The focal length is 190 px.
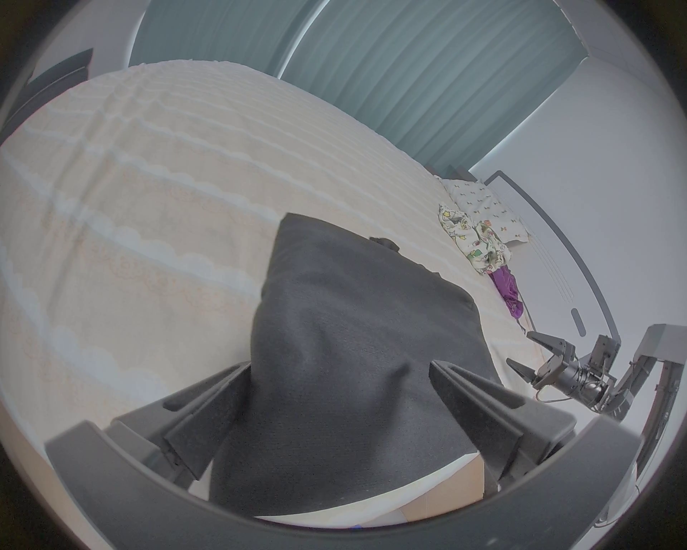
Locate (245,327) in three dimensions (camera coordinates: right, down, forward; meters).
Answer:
(-0.058, 0.030, 0.100)

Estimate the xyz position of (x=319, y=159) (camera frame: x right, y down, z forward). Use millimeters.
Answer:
(-39, -196, 282)

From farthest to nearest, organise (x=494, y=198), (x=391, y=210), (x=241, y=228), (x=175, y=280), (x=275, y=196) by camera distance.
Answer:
(x=494, y=198)
(x=391, y=210)
(x=275, y=196)
(x=241, y=228)
(x=175, y=280)

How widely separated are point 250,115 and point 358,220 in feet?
0.957

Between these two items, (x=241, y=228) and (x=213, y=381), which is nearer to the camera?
(x=213, y=381)

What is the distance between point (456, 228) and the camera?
0.476 meters

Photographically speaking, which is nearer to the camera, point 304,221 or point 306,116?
point 304,221

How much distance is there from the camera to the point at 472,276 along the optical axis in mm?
426

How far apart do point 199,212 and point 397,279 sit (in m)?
0.173

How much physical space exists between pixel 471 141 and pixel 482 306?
5.694 ft

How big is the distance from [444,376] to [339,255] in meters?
0.098

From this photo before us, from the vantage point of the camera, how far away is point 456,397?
2.50 inches

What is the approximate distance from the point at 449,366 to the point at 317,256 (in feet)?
0.326

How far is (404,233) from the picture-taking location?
0.299m

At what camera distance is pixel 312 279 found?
0.109m

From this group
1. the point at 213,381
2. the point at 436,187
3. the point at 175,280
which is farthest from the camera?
the point at 436,187

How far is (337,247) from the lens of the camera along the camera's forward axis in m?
0.134

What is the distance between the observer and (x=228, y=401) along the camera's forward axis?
61 millimetres

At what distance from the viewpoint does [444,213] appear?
1.689 feet

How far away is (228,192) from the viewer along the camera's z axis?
0.143 metres

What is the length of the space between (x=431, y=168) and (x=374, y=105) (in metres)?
0.749

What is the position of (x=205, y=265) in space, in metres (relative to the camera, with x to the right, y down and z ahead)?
(-0.089, -0.006, 0.104)
